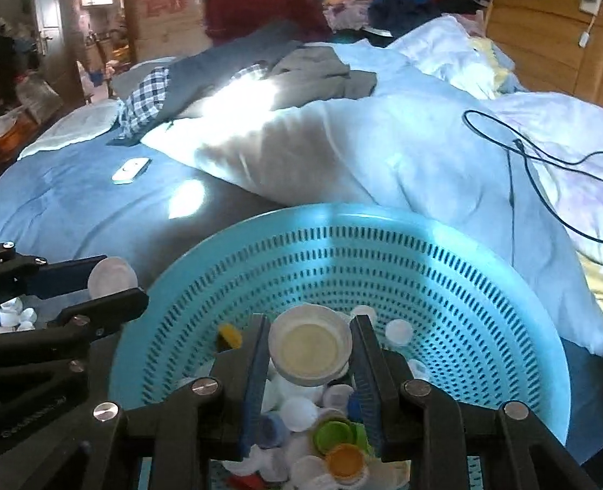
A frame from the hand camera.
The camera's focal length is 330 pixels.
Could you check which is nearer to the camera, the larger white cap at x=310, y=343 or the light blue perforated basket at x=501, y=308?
The larger white cap is in front.

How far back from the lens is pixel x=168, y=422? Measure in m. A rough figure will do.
Roughly 0.06 meters.

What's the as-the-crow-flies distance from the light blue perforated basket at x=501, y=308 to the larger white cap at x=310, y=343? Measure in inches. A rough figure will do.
roughly 10 inches

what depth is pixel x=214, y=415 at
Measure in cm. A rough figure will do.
Its depth is about 7 centimeters.

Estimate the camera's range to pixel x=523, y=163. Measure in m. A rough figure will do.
Roughly 0.44 meters from the viewpoint.

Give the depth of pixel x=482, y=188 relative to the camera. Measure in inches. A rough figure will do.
Estimated at 17 inches.

